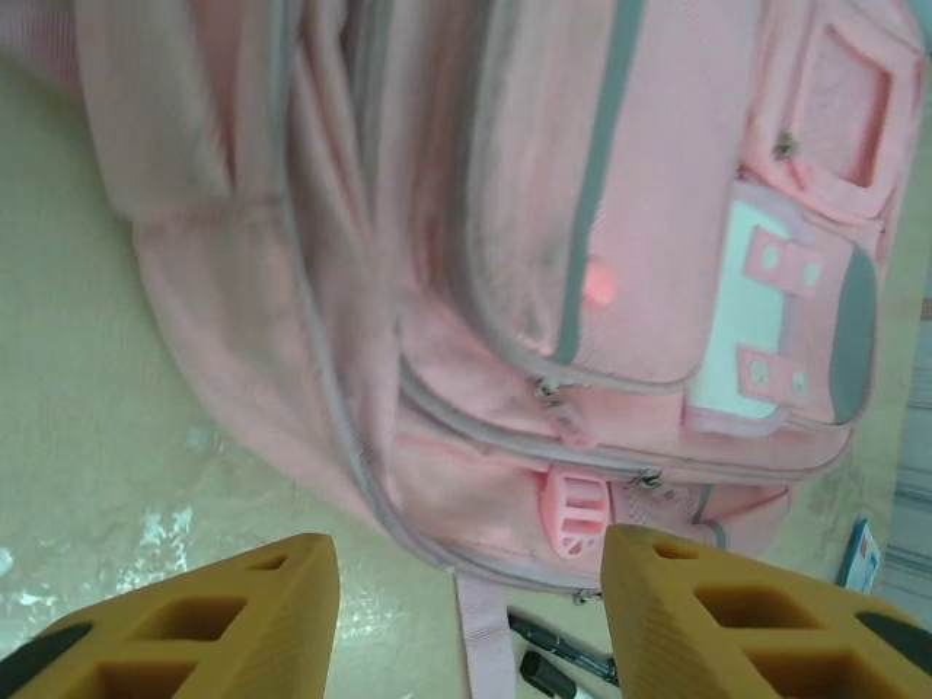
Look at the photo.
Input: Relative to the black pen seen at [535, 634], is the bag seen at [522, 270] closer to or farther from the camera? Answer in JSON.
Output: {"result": "closer"}
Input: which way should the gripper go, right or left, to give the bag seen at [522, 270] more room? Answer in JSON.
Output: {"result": "left"}
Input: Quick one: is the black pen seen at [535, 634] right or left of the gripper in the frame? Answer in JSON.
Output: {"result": "right"}
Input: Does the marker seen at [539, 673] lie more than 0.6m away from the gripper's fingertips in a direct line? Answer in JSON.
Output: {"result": false}
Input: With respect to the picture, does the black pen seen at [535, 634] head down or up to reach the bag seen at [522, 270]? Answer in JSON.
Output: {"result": "up"}
